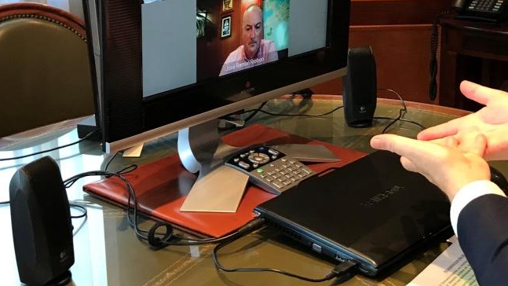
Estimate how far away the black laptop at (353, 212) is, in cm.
123.7
